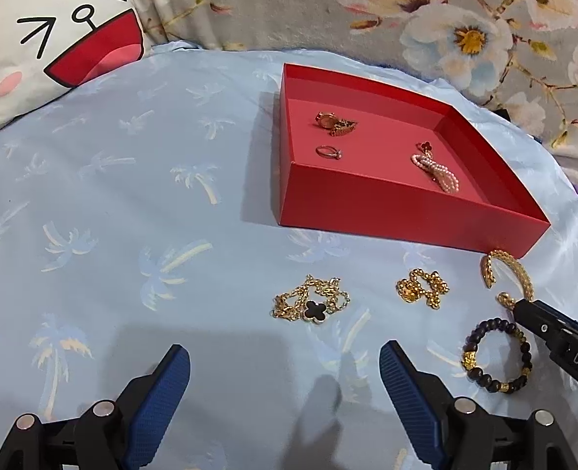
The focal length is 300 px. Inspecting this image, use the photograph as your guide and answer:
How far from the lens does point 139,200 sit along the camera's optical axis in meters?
0.197

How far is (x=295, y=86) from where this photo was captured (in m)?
0.352

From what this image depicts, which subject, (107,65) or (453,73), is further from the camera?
(453,73)

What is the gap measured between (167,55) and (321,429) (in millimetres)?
503

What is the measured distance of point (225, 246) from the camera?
182mm

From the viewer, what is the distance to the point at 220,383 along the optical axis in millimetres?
125

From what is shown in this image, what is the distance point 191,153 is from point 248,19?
37.9 centimetres

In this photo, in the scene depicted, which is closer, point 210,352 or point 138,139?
point 210,352

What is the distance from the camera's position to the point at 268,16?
441 millimetres

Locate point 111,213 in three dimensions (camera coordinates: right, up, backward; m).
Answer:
(-0.122, 0.017, -0.184)

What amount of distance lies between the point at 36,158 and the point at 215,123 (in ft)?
0.632

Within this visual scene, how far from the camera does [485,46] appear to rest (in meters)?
0.399

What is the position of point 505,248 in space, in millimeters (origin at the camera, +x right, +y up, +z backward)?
(195, -7, -223)

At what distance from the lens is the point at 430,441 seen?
0.200 feet

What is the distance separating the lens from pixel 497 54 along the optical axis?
0.404 m

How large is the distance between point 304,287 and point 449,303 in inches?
4.05

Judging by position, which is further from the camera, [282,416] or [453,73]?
[453,73]
